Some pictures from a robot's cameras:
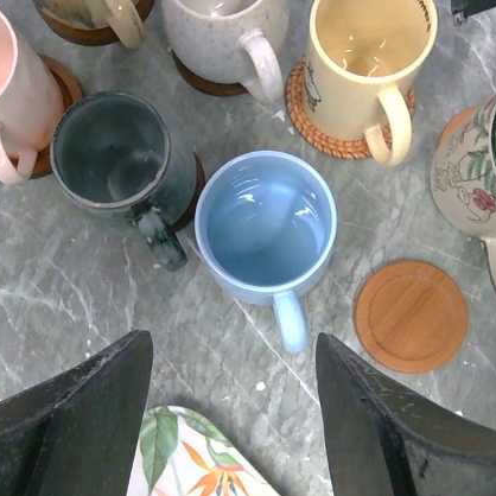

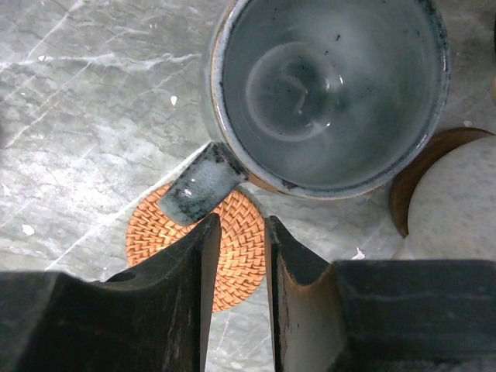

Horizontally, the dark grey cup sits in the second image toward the right.
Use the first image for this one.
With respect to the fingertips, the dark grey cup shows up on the left side of the frame.
